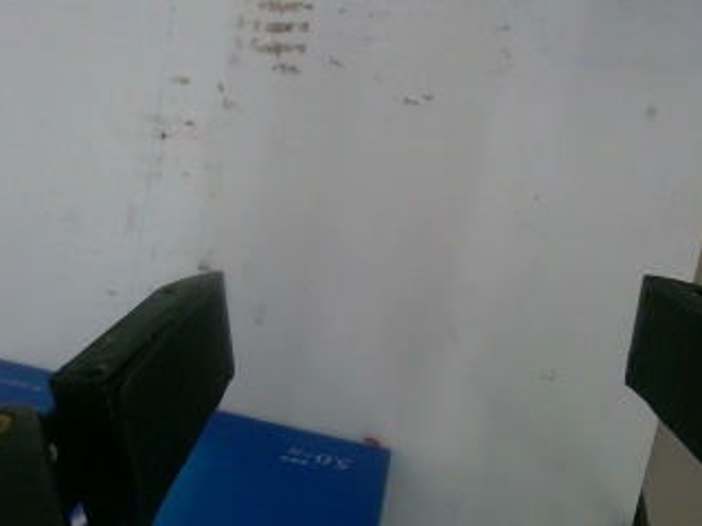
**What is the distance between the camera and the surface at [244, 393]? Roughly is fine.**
Around 27 centimeters.

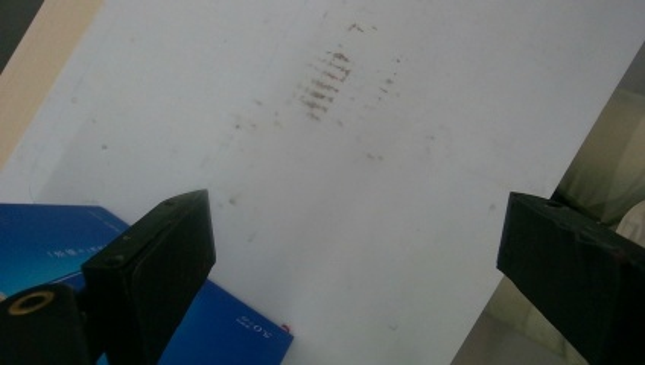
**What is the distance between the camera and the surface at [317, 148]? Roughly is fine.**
Around 33 centimeters.

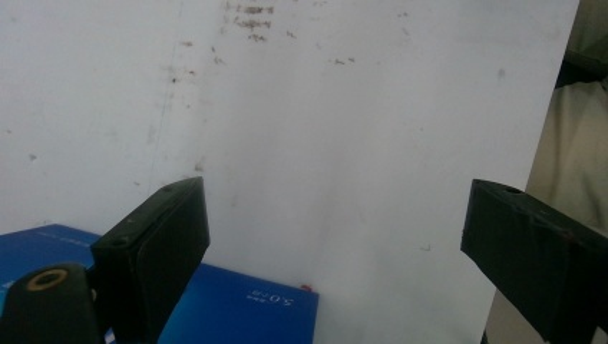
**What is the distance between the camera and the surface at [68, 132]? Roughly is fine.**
Around 27 centimeters.

